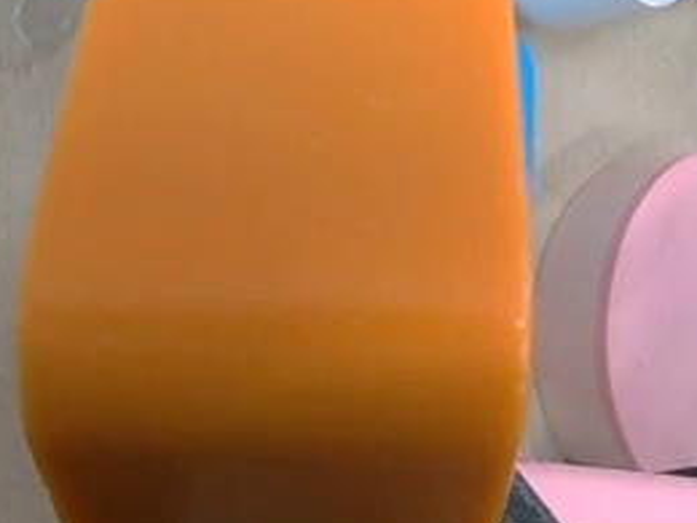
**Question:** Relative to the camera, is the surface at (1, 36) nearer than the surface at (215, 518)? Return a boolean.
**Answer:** false

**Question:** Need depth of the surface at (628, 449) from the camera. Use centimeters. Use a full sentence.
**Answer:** The surface at (628, 449) lies at roughly 29.5 cm from the camera.

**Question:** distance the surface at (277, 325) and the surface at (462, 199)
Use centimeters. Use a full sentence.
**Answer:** The estimated distance from the surface at (462, 199) to the surface at (277, 325) is 1.5 cm.

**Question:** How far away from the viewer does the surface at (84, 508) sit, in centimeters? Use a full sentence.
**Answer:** The camera sees the surface at (84, 508) at a depth of 7.6 cm.

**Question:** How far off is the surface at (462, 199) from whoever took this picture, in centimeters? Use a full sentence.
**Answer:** The distance between the lens and the surface at (462, 199) is 7.3 cm.

